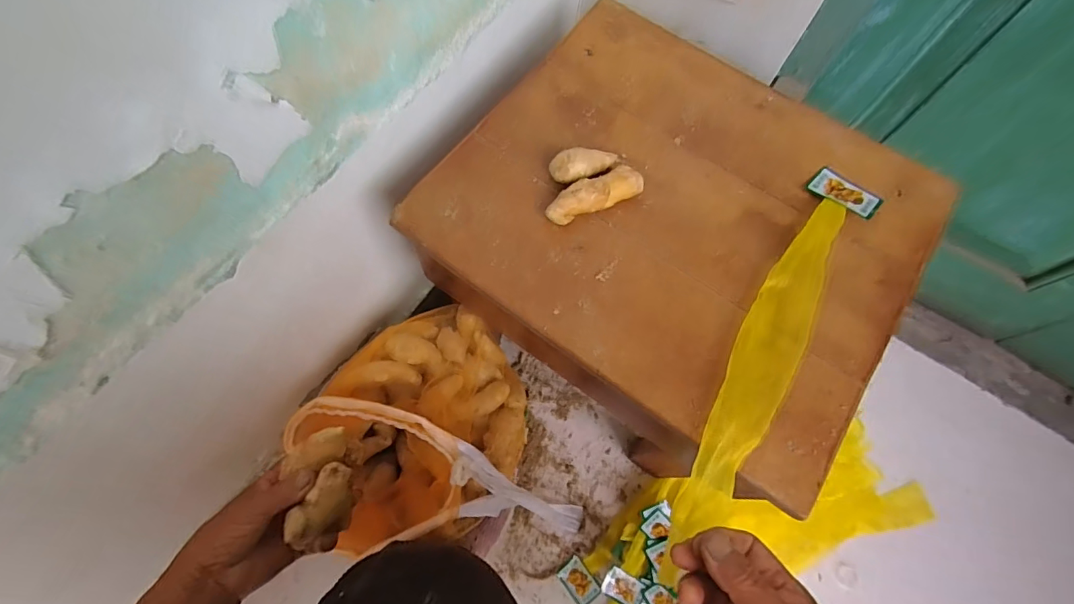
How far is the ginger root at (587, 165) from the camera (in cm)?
41.5
